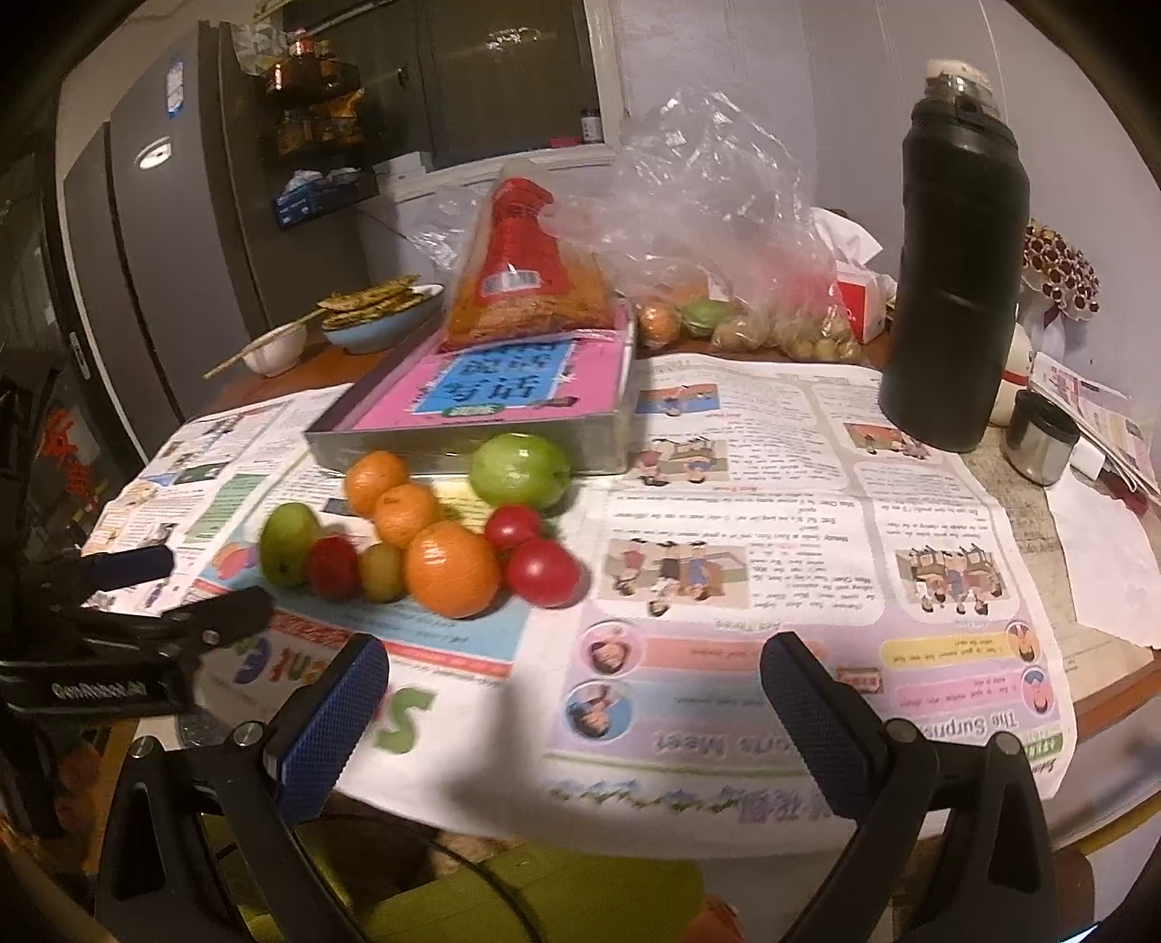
### open gripper how much for the green fruit seen at (514,466)? I need it in millimeters. No need to be exact. Digits only.
36

### Is the green fruit seen at (514,466) farther from the camera than the small white bowl seen at (280,348), or is it the other way around?
small white bowl

### Measure longest side of the green fruit seen at (514,466). I need it in millimeters. No need to be exact. Digits only.
52

